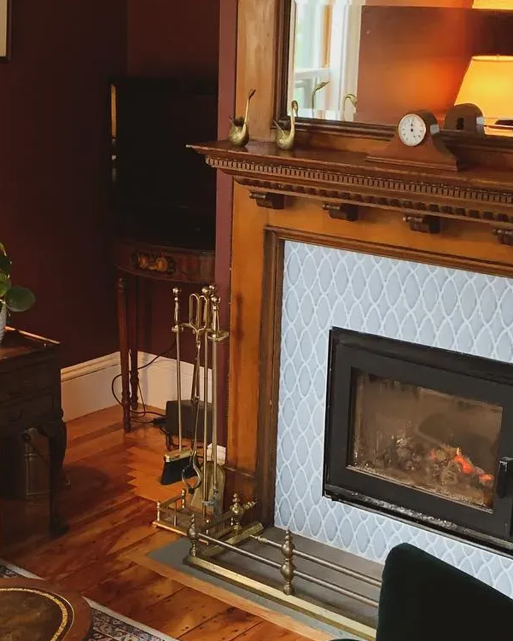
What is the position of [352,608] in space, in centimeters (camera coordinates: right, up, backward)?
(29, -86, -362)

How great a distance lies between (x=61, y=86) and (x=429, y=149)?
77.7 inches

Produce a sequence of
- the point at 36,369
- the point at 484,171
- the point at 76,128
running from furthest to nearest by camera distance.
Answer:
the point at 76,128 → the point at 36,369 → the point at 484,171

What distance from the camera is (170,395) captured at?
516cm

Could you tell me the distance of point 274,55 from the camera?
3823 mm

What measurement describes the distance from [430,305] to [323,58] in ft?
2.66

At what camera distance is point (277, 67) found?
12.6 feet

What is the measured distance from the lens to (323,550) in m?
4.01

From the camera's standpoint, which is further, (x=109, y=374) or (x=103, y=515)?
(x=109, y=374)

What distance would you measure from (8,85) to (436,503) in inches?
89.9

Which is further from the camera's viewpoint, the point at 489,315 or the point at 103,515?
the point at 103,515

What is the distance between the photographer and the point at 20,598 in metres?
2.69

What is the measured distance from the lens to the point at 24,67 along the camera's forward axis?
15.5 ft

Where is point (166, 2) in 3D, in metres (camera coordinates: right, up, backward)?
(-0.36, 1.26, -4.94)

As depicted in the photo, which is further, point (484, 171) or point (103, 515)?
point (103, 515)

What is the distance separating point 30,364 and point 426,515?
4.44 feet

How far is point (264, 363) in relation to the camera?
4.04 m

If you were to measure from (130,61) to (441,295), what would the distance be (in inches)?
83.5

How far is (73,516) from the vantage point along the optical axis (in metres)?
4.24

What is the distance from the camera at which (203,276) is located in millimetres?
4617

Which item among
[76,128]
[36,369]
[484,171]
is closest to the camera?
[484,171]

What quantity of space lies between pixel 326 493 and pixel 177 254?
1178mm

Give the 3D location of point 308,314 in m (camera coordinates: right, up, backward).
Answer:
(0.16, 0.02, -3.91)
